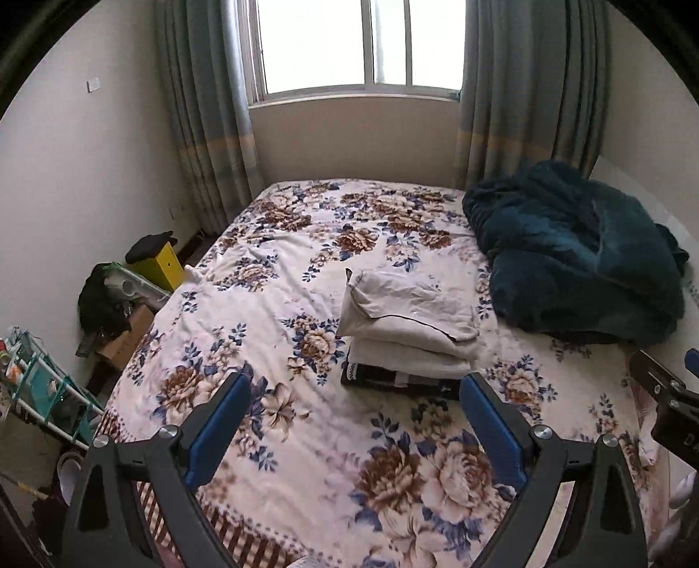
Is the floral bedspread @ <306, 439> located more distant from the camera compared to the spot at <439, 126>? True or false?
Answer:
False
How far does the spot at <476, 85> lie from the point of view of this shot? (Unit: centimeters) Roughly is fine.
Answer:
111 centimeters.
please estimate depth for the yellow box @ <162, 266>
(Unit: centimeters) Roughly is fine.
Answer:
150 centimeters, roughly.
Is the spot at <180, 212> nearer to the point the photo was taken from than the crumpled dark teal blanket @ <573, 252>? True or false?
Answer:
False
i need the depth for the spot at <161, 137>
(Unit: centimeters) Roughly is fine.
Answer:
Estimated at 153 centimeters.
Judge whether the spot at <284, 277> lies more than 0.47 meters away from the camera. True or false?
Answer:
True
